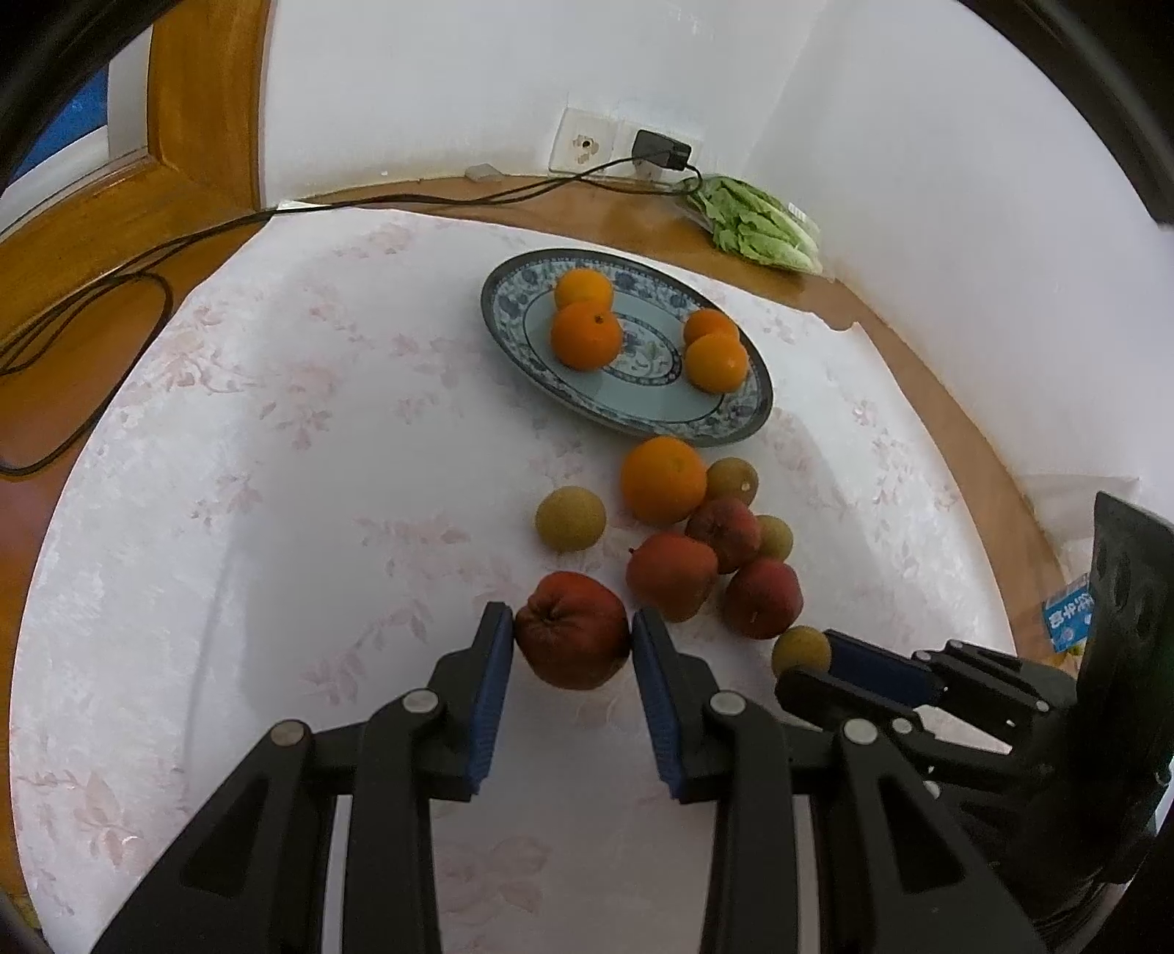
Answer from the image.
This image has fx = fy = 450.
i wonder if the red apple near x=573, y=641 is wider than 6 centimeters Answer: no
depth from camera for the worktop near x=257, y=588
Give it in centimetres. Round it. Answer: around 13 centimeters
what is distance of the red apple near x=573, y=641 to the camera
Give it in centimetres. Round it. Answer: around 11 centimeters
